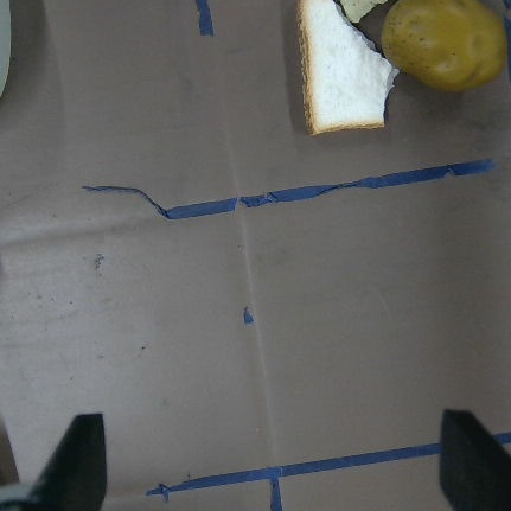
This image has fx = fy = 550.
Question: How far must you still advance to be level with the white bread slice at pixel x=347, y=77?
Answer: Around 28.0 cm to go.

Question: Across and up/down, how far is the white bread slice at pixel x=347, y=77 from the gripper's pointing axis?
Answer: To center the white bread slice at pixel x=347, y=77 on the tool axis, the gripper moves 7.8 cm to the right and 14.2 cm up.

